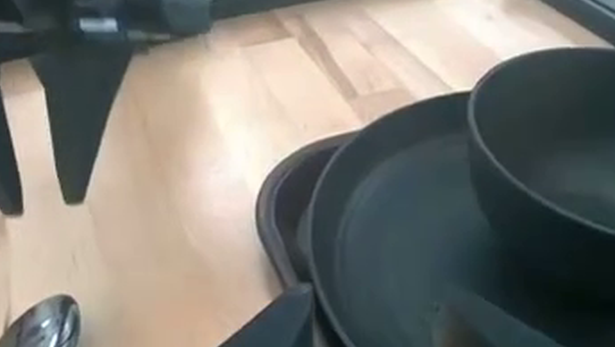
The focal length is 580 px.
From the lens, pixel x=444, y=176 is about 33.8 centimeters away.
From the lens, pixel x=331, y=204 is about 30.3 centimeters away.
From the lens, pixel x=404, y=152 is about 34.5 centimeters away.
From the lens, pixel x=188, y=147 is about 39.7 centimeters away.
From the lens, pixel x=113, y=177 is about 37.5 centimeters away.
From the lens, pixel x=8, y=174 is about 24.3 centimeters away.
